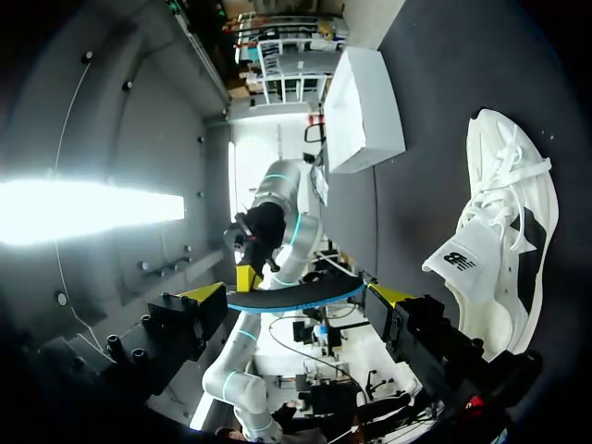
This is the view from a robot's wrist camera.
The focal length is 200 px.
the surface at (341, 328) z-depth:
1.7 m
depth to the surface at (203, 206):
4.6 m
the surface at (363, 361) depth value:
2.5 m
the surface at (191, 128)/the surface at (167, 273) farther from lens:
the surface at (191, 128)
